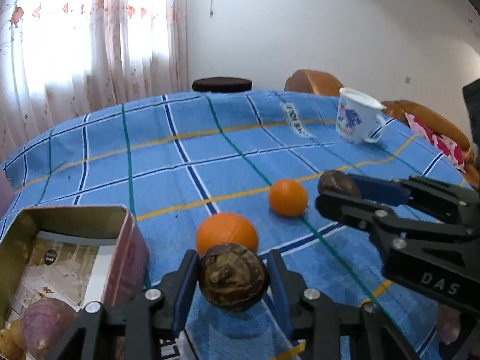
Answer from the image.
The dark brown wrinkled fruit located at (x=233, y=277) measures 39 mm across.
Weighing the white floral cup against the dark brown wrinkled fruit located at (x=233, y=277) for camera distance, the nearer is the dark brown wrinkled fruit.
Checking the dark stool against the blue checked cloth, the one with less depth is the blue checked cloth.
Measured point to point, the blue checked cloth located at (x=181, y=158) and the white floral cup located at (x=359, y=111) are 338 mm apart.
